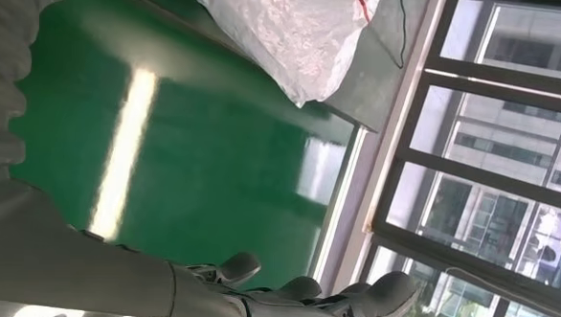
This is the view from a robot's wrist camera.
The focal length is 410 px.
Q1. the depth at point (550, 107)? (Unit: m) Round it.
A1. Roughly 2.30 metres from the viewpoint.

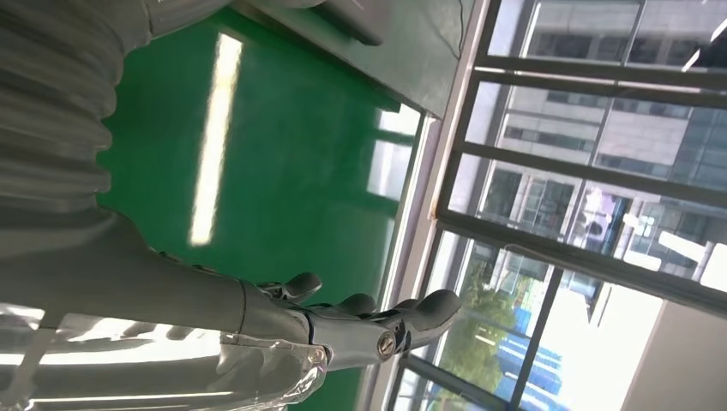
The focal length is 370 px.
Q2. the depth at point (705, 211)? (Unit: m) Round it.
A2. Roughly 2.03 metres from the viewpoint.

